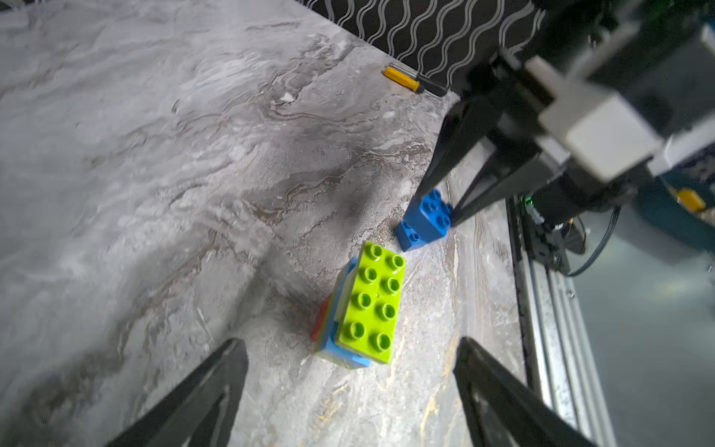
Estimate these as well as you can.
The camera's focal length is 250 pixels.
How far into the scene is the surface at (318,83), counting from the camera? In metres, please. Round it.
0.43
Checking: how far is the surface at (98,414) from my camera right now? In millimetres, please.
164
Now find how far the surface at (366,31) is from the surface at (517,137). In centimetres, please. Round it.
57
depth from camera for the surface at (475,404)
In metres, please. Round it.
0.08
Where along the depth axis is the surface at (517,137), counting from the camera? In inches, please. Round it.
8
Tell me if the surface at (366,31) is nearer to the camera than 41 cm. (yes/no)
No
